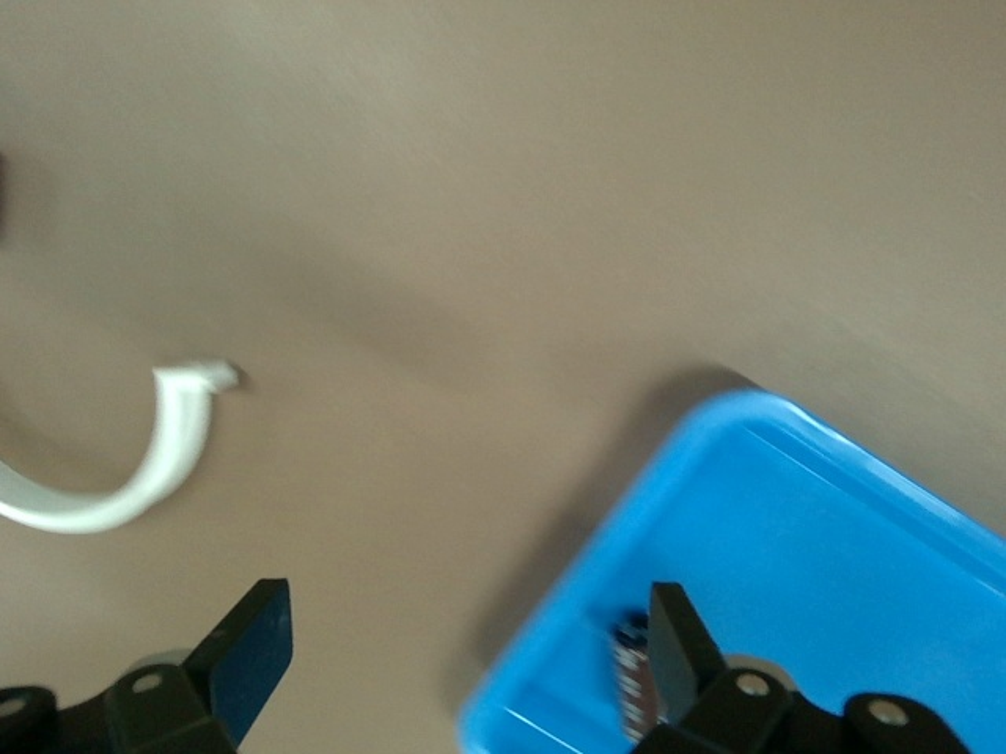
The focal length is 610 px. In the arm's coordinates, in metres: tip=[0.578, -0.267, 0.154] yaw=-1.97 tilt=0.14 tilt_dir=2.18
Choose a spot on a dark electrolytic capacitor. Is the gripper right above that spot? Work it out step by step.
Dark electrolytic capacitor: pixel (637, 691)
Spot straight below the gripper: (511, 439)
Error right in the image ≈ 0.066 m
Error up in the image ≈ -0.130 m
Image right, in the arm's axes = (cos(yaw), sin(yaw)) = (cos(-1.97), sin(-1.97)) = (-0.389, -0.921)
Image up, in the arm's axes = (-sin(yaw), cos(yaw)) = (0.921, -0.389)
Move = error right × image right + error up × image up = 0.066 × (-0.389, -0.921) + (-0.130) × (0.921, -0.389) = (-0.145, -0.010) m
Target = tip + move = (0.578, -0.267) + (-0.145, -0.010) = (0.433, -0.277) m
Distance to move = √((-0.145)² + (-0.010)²) = 0.145 m
Lined up (within 0.02 m)? 0.145 ≥ 0.02, so no
